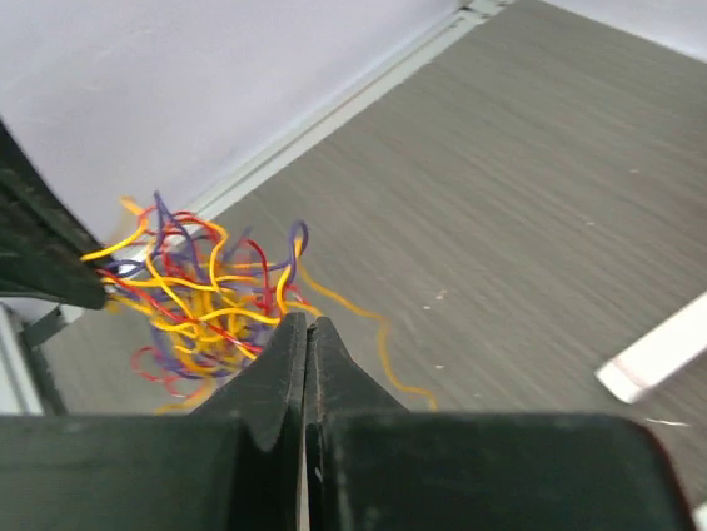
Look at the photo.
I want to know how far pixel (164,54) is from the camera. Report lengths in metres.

0.542 m.

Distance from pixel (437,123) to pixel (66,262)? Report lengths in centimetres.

47.6 cm.

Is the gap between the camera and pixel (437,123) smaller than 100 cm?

Yes.

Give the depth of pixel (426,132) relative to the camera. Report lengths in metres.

0.593 m.

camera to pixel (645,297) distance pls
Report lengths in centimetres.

44.2 cm.

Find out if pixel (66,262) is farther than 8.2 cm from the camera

Yes.

